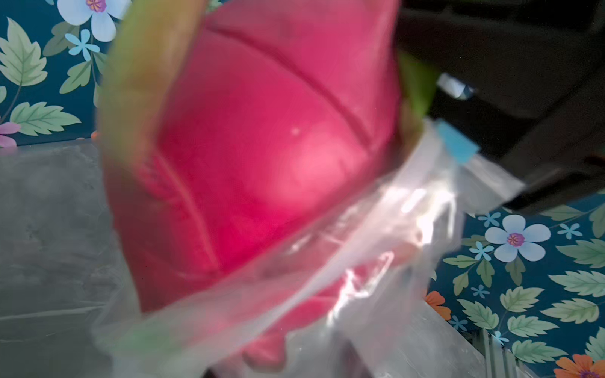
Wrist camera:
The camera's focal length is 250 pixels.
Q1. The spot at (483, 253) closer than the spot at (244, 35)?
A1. no

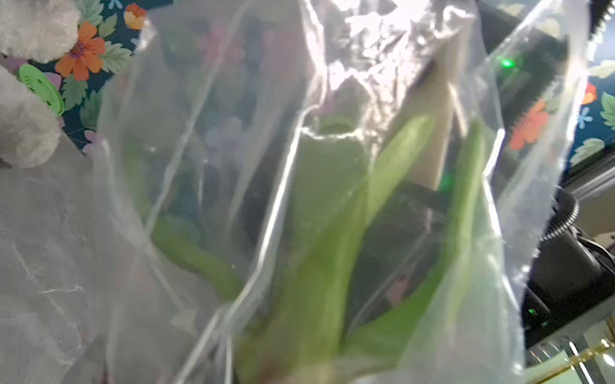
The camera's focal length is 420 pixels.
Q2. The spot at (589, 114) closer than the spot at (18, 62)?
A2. no

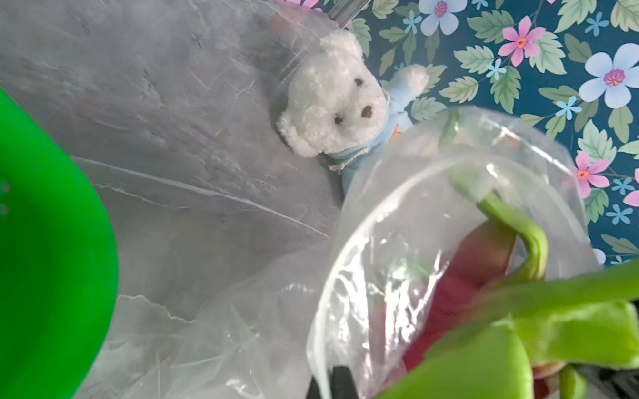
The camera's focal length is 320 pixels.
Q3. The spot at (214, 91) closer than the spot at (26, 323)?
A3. no

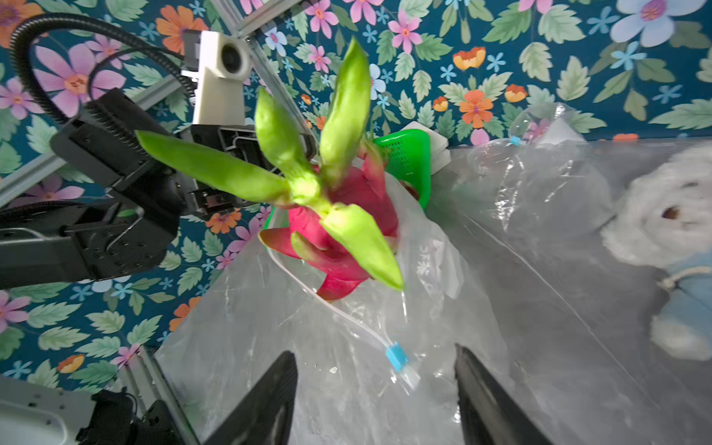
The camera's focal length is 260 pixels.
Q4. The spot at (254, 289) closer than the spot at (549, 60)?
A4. no

